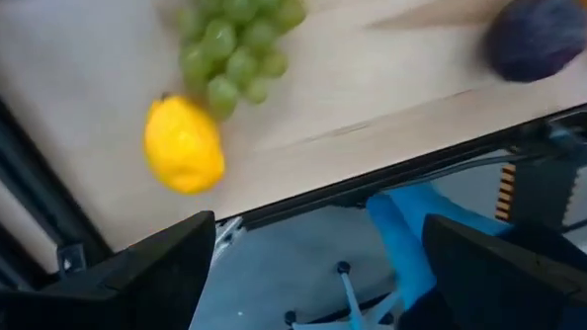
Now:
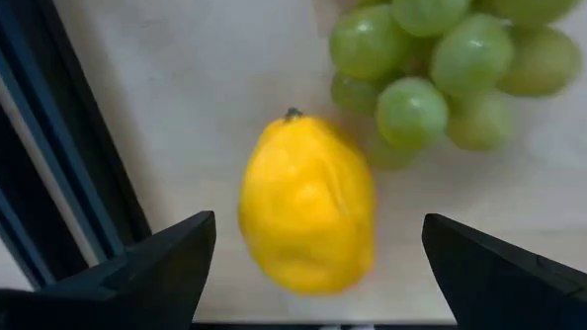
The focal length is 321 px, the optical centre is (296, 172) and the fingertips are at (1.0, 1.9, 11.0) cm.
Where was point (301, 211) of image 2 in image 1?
[182, 144]
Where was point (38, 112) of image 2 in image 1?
out of view
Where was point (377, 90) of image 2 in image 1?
[206, 80]
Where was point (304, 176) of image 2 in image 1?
[178, 129]
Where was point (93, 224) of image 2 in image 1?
[31, 197]
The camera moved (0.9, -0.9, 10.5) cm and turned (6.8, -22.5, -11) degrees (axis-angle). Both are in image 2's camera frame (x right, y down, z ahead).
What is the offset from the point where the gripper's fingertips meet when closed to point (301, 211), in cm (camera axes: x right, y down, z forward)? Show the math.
In image 1: (182, 144)
Lens distortion: small
Without the rotation = (182, 144) rotated by (-6.8, 22.5, 11) degrees = (316, 175)
Shift in y = 175 - 211 = -36 px
Pixels from centre = 175 - 172 = 3 px
Depth = (focal length × move down - pixels from centre × move ahead) / shift = (321 × (-0.9) - 3 × 10.5) / (-36) = (-288.9 - 31.5) / (-36) = -320.4 / (-36) = 8.9 cm
Right of the camera = (x - centre x) × depth / focal length = (301 - 296) × 8.9 / 321 = 0.1 cm
Down from the camera = (y - centre y) × depth / focal length = (211 - 172) × 8.9 / 321 = 1.1 cm
From the fingertips = (right, down, depth) - fingertips = (0.1, 1.1, 8.9) - (1.0, 1.9, 11.0) = (-0.9, -0.8, -2.1) cm
Between the fingers? maybe
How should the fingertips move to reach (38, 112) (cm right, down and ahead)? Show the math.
In image 1: out of view, so can't triangulate
Estimated depth ≈ 14.3 cm
Right of the camera ≈ -11.7 cm
Down from the camera ≈ -2.7 cm
From the fingertips = (right, down, depth) - fingertips = (-11.7, -2.7, 14.3) - (1.0, 1.9, 11.0) = (-12.7, -4.6, 3.3) cm
Between the fingers? no
